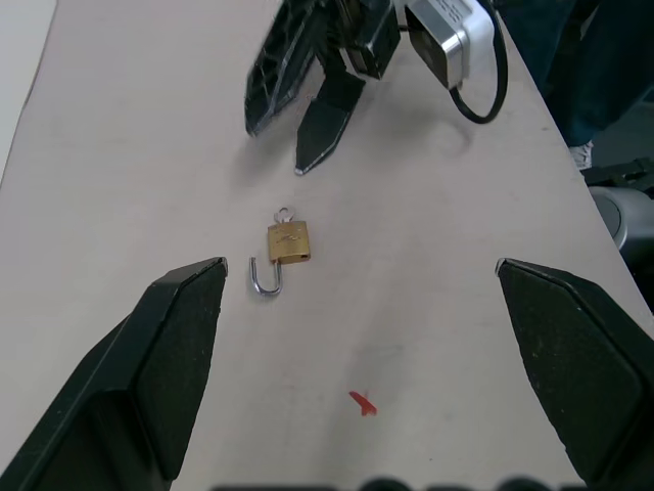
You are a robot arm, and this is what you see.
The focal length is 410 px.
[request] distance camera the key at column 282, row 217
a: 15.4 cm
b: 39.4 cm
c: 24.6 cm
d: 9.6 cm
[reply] c
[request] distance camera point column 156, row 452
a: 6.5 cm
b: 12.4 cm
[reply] a
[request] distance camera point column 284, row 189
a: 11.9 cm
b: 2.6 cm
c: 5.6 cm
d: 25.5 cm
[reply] d
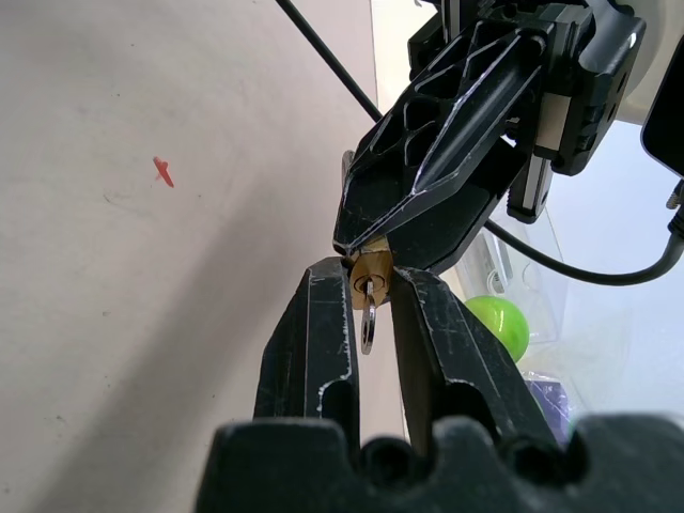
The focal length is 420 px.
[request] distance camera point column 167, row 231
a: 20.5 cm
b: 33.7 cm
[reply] a
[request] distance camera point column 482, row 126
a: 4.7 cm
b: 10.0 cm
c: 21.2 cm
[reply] b
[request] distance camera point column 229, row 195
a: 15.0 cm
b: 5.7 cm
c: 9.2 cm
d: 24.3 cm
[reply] d
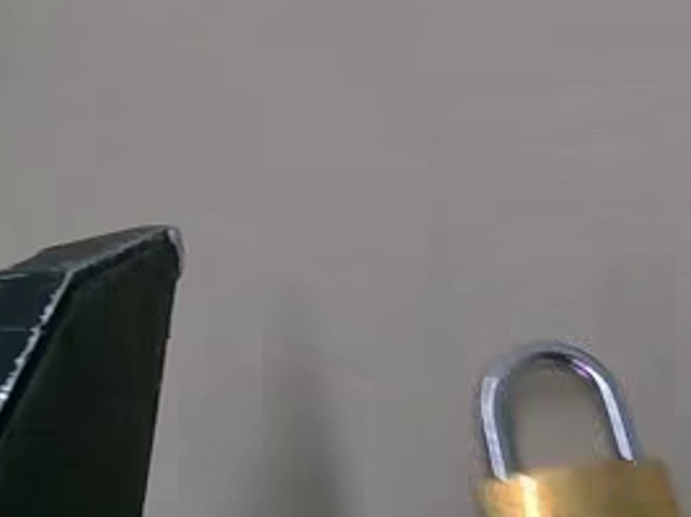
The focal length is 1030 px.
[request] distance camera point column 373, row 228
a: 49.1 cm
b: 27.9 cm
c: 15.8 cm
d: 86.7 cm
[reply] c
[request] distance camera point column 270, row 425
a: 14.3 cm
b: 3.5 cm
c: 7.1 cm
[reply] a
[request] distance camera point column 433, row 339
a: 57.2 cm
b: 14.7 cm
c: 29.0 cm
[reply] b
